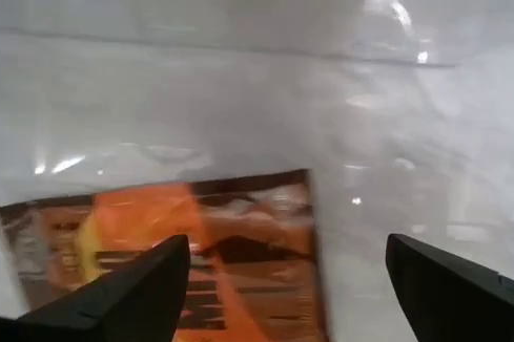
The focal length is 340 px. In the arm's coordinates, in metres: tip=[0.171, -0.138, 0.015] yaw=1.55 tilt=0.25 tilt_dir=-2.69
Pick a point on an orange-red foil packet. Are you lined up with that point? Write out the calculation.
Orange-red foil packet: at (201, 261)
Where the gripper would land: (291, 230)
Gap right in the picture: about -0.036 m
Gap up in the picture: about -0.015 m
Picture right, in the arm's axes = (cos(yaw), sin(yaw)) = (cos(1.55), sin(1.55)) = (0.021, 1.000)
Picture up, in the arm's axes = (-sin(yaw), cos(yaw)) = (-1.000, 0.021)
Move = gap right * picture right + gap up * picture up = -0.036 * (0.021, 1.000) + (-0.015) * (-1.000, 0.021) = (0.014, -0.036) m
New position = tip + move = (0.171, -0.138) + (0.014, -0.036) = (0.185, -0.174) m
Distance to move = sqrt(0.014^2 + (-0.036)^2) = 0.039 m
Lined up (within 0.02 m)? 0.039 >= 0.02, so no
